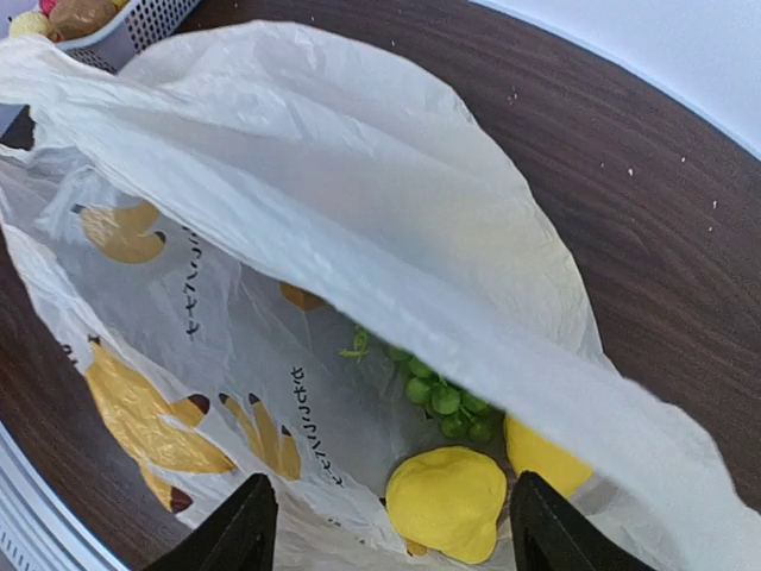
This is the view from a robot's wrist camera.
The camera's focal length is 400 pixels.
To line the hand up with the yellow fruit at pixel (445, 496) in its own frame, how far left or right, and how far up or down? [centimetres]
Right by 3.1 centimeters, down by 10.4 centimeters
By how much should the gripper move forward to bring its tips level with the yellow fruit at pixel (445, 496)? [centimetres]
Roughly 7.6 centimeters
